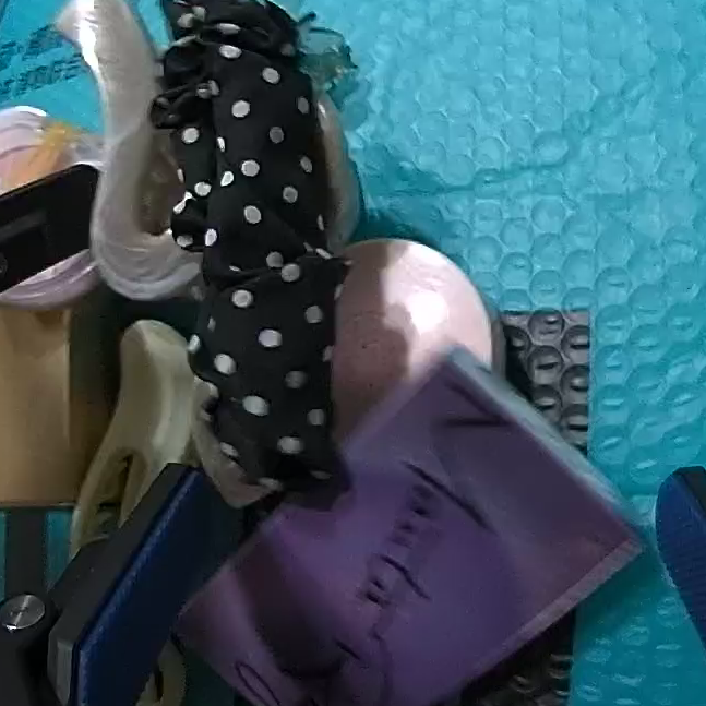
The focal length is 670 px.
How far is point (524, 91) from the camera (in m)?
0.16
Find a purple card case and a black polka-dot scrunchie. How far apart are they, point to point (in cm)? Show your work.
Purple card case: at (468, 529), depth ≈ 10.9 cm
Black polka-dot scrunchie: at (238, 110), depth ≈ 11.4 cm
Gap across the image ≈ 8.3 cm
Depth gap = 11.4 - 10.9 = 0.5 cm
Straight-line distance = sqrt(gap across the image^2 + depth gap^2) = sqrt(8.3^2 + 0.5^2) = 8.3 cm
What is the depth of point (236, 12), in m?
0.11
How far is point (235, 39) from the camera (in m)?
0.12
